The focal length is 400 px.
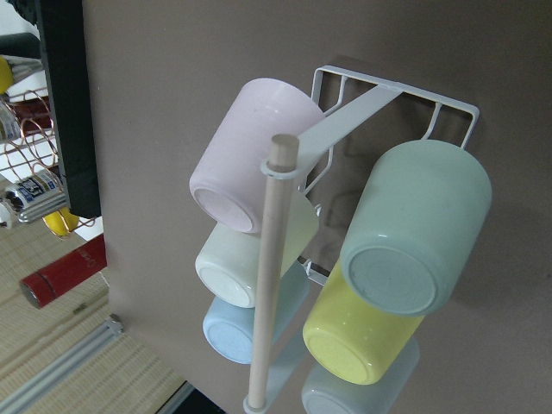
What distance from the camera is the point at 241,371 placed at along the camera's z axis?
2.185 feet

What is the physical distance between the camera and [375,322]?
245 millimetres

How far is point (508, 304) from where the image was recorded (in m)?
0.347

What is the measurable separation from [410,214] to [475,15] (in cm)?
16.5

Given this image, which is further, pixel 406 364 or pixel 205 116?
pixel 205 116

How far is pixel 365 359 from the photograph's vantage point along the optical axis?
241 mm

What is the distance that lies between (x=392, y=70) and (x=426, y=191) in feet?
0.486

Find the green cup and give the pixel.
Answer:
(416, 235)

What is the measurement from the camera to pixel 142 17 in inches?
17.04

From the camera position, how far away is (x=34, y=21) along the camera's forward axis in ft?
1.880

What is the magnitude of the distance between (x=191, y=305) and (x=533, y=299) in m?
0.487

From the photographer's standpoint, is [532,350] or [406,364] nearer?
[406,364]

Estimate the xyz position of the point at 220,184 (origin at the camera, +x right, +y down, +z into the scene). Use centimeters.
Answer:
(-3.3, -1.5, 23.7)

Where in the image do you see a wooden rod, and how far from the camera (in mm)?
[268, 276], 232 mm

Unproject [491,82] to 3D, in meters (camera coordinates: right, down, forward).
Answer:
(0.150, -0.089, 0.280)

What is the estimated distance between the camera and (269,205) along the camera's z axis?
204 millimetres

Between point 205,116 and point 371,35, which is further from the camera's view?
point 205,116

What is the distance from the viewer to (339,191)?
39.3cm

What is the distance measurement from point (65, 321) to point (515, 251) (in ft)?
3.807
